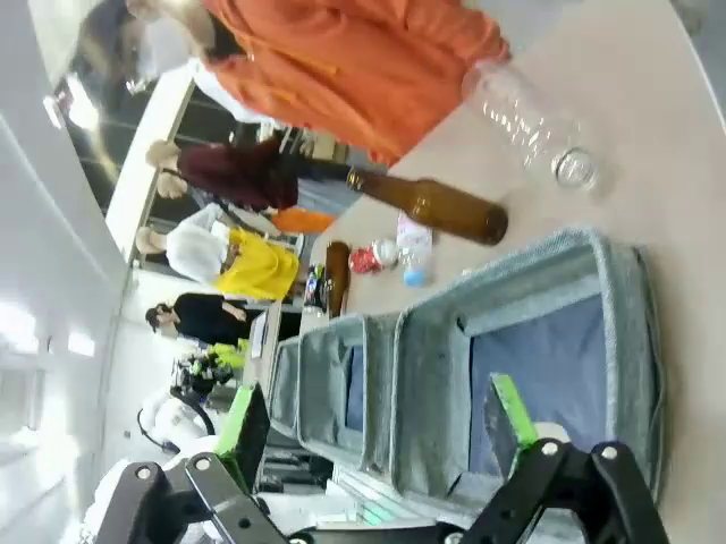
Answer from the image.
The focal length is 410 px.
How far is the square grey woven-fabric basket @ [630, 339] from where the picture was taken? Tell me briefly.
Looks like 23 cm.
How far is the point at [520, 128] from where the picture was taken? Tell me briefly.
Looks like 46 cm.
How far is the point at [33, 346] from where the picture was taken? Tell me briefly.
Looks like 246 cm.
How far is the point at [32, 334] from where the picture was taken? Tell me briefly.
Looks like 243 cm.
How far is the point at [30, 230] from where the picture was taken? Tell me briefly.
Looks like 223 cm.
How far is the point at [155, 108] from where the picture was taken? Tell me briefly.
Looks like 531 cm.
I want to know how far the point at [184, 96] is from the camera. Tell me briefly.
550 cm or so.
